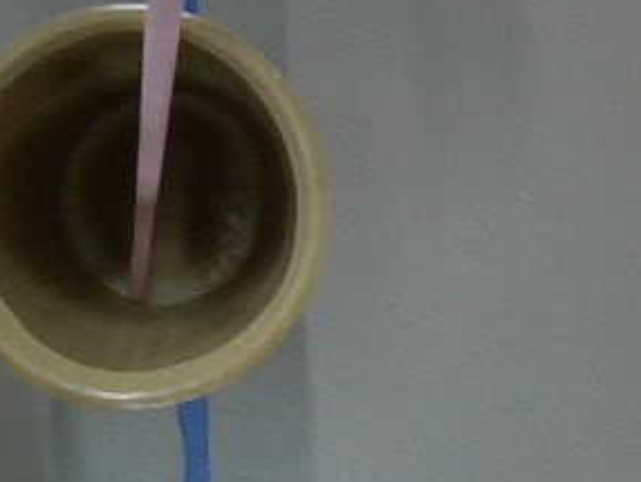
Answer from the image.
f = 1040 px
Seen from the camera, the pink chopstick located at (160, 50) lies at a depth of 202 mm.
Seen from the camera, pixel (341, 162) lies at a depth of 341 mm.
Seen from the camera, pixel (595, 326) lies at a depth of 353 mm.
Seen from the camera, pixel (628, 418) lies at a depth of 356 mm.
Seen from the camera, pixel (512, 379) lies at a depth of 351 mm.
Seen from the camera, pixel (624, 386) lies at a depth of 355 mm.
